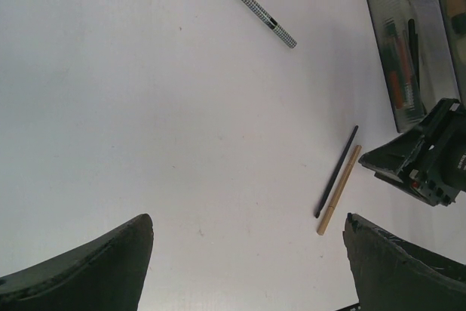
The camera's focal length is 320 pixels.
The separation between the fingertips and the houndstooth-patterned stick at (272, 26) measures 301 mm.
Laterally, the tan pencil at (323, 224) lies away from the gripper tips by 91 mm right.
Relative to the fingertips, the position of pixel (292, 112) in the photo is higher.
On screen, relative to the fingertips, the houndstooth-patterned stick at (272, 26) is higher.
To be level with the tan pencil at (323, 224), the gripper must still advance 132 mm.
